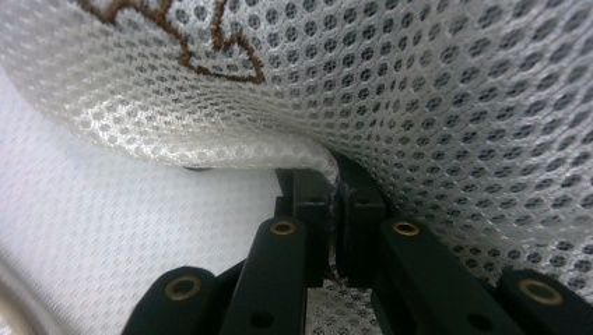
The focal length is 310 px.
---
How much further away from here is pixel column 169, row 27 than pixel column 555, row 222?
~0.029m
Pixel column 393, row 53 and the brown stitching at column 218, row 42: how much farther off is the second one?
~0.028m
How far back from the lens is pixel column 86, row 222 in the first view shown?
~0.140m
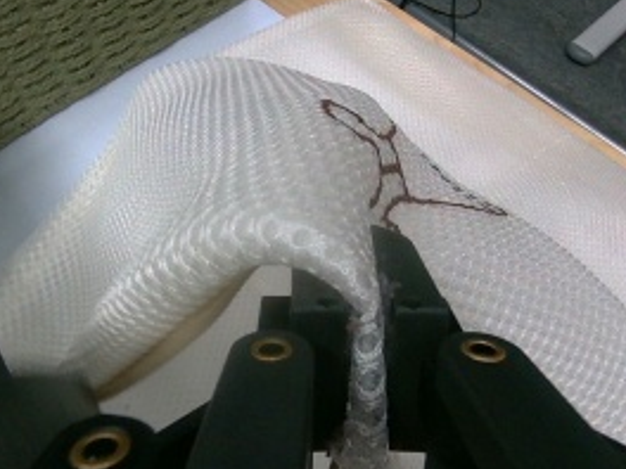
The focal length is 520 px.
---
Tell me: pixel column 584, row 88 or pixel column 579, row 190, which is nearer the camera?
Pixel column 579, row 190
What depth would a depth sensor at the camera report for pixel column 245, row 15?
~0.378m
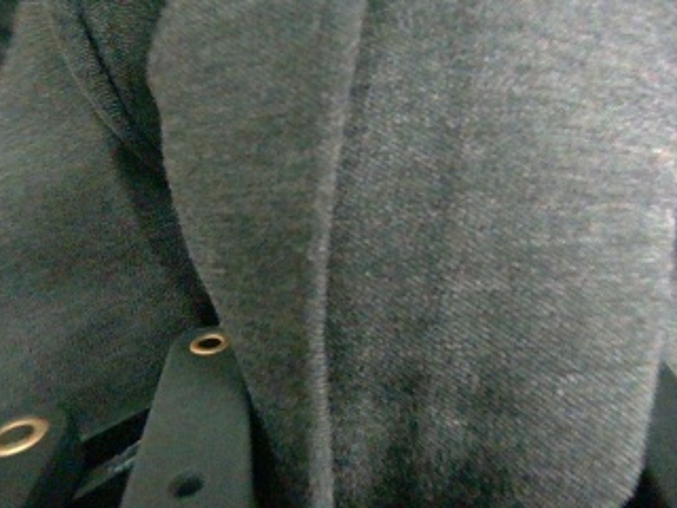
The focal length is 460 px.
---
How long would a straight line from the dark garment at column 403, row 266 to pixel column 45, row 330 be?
~0.085m
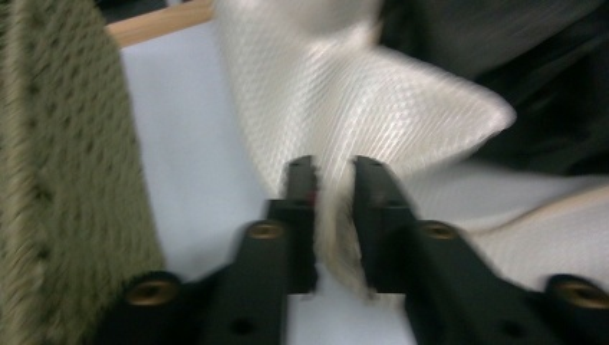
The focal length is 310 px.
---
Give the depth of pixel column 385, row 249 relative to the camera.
~0.075m
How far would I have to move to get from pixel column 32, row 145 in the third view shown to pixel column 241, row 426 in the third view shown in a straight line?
~0.091m
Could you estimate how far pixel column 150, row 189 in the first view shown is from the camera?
~0.134m
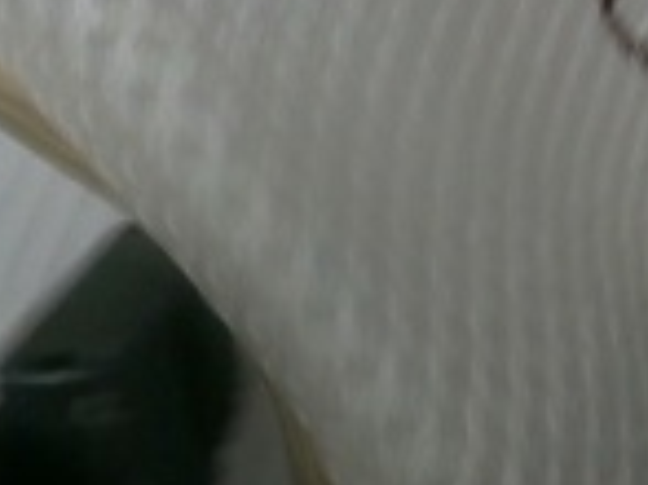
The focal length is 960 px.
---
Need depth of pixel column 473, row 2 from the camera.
~0.106m
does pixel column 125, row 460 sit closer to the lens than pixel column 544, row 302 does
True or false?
True
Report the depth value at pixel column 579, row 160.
~0.105m
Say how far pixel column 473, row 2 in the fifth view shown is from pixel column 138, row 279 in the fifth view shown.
~0.050m
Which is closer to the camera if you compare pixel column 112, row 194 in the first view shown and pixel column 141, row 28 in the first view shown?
Pixel column 141, row 28 in the first view shown
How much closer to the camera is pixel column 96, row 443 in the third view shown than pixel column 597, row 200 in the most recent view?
0.034m
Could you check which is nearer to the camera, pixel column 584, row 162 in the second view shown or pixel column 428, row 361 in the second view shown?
Pixel column 428, row 361 in the second view shown
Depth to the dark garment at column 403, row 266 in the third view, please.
~0.061m
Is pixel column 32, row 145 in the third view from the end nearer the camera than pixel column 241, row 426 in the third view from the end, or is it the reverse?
Pixel column 241, row 426 in the third view from the end
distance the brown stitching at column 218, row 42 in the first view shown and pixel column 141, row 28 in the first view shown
~0.026m
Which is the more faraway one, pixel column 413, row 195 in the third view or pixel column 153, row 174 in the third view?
Pixel column 153, row 174 in the third view
